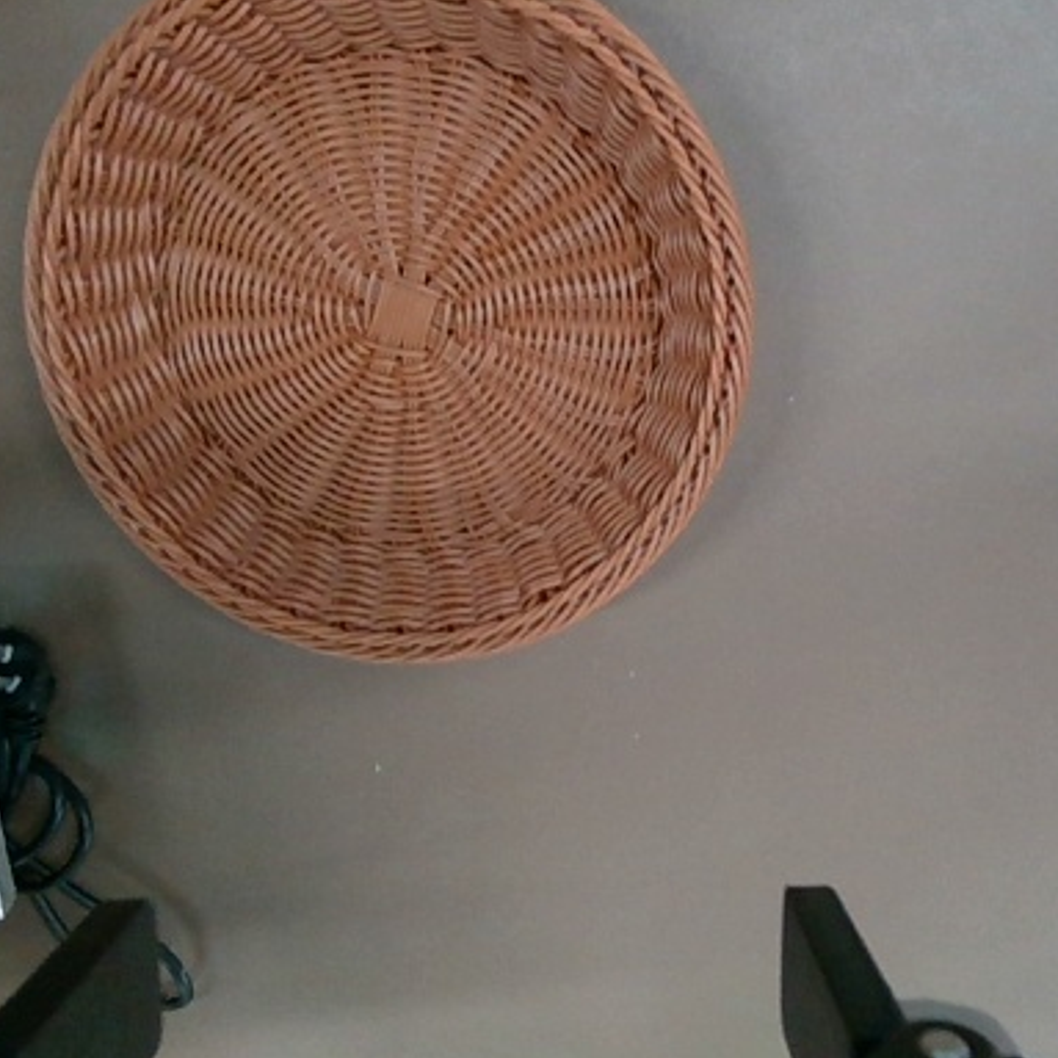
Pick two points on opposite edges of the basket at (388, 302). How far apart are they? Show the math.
True size ≈ 28.9 cm
Opposite edges: (26, 292), (749, 292)
Size in the image = 749 − 26 = 723 px
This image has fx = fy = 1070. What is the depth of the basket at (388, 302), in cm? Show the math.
Depth = focal length × true size / size in the image = 1070 × 28.9 / 723 = 42.8 cm
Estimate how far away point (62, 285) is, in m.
0.430
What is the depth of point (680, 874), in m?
0.576
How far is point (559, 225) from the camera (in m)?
0.462
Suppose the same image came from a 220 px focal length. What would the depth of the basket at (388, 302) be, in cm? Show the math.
Depth = focal length × true size / size in the image = 220 × 28.9 / 723 = 8.8 cm
